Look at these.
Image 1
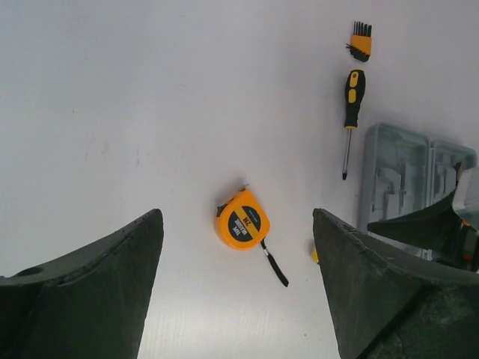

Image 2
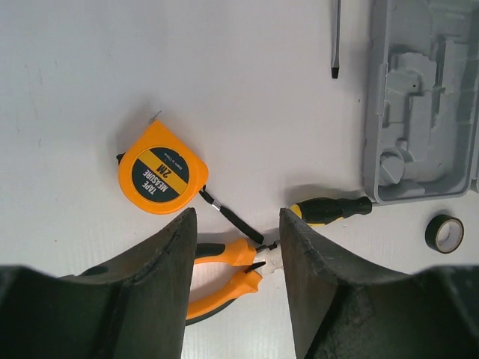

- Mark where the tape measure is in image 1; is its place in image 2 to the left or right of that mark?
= left
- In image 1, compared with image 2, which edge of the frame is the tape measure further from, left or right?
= left
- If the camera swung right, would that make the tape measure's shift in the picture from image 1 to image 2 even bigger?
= yes
